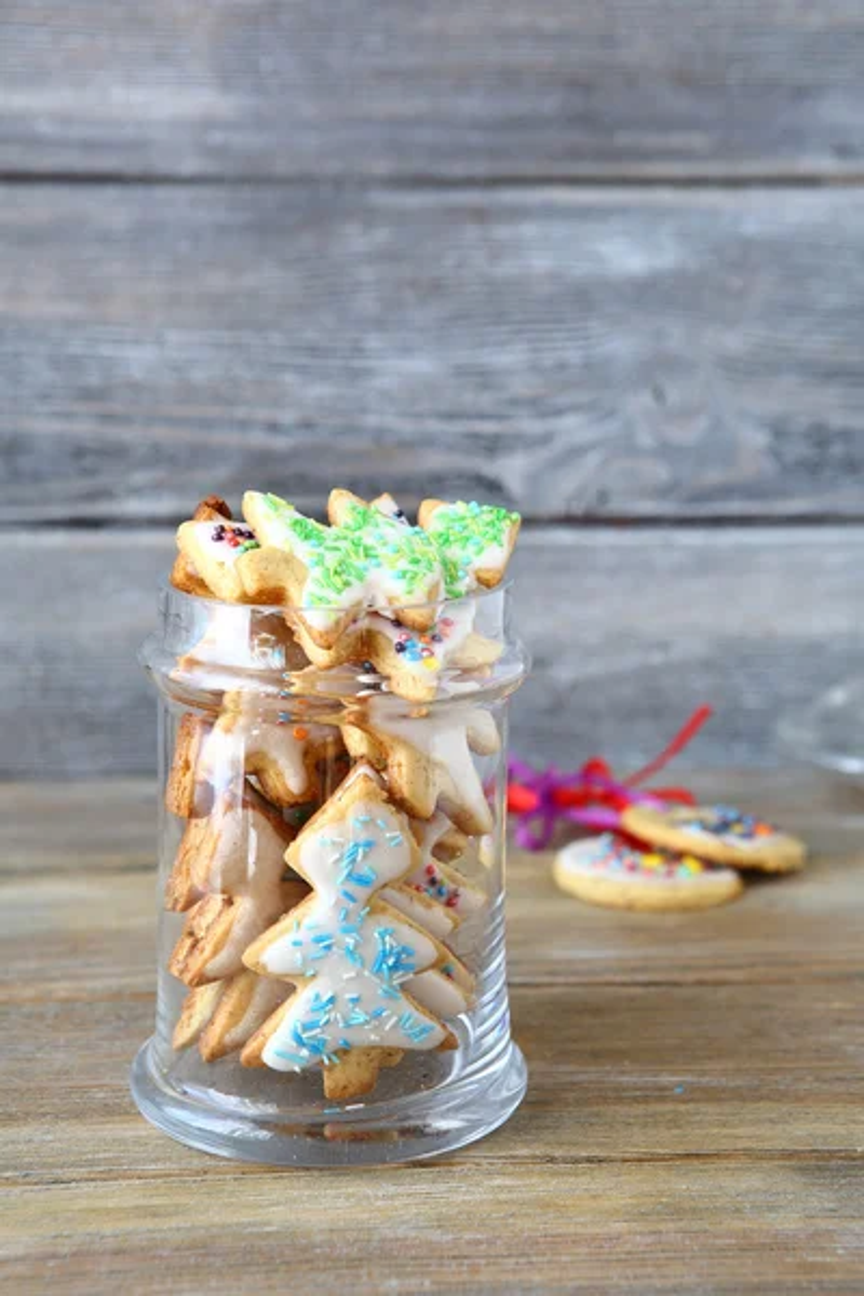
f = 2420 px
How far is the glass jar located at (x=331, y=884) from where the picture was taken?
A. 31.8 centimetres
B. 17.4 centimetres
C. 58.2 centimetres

C.

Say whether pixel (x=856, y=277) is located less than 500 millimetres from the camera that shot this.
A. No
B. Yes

A.

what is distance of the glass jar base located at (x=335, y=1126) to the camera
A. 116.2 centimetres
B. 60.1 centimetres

B.

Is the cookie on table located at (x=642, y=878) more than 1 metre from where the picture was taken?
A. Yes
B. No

B.

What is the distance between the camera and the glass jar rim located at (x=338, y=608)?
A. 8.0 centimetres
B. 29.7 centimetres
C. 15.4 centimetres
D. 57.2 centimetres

D.

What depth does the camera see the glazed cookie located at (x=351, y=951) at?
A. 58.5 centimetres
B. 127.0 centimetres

A.

